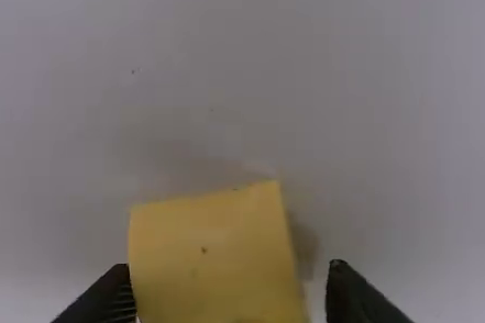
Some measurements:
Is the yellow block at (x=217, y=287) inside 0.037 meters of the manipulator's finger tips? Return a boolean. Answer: True
